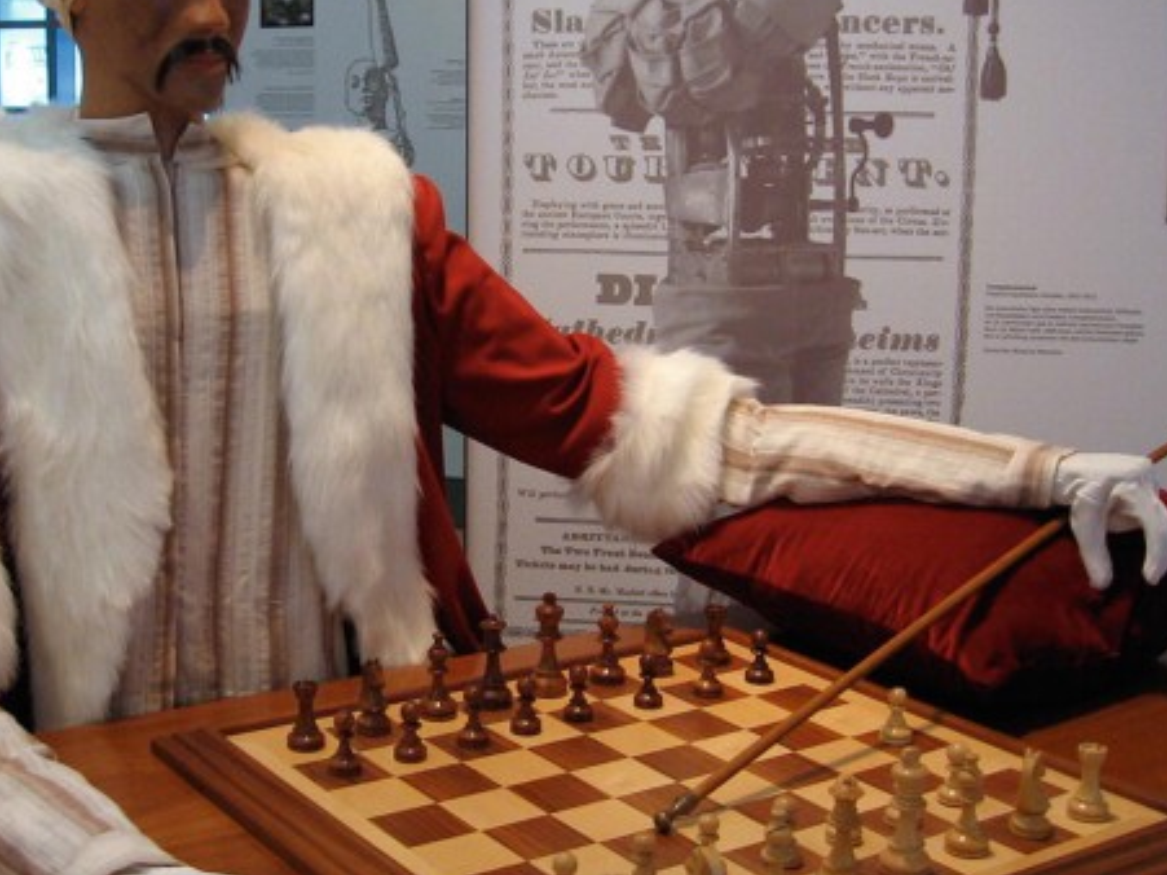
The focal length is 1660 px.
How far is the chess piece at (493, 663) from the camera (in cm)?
164.4
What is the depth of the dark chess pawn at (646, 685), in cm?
164.5
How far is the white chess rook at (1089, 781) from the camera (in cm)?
138.4
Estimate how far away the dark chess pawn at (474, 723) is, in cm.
152.1
